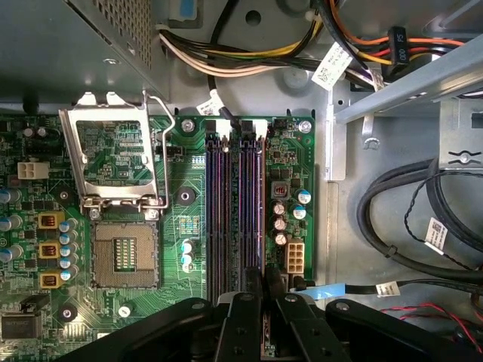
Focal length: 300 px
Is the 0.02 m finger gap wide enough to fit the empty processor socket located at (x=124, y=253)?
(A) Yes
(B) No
B
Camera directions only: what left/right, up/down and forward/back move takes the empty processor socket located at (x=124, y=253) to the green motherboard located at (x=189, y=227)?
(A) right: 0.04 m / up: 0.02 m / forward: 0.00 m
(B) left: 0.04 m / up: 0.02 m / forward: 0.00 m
A
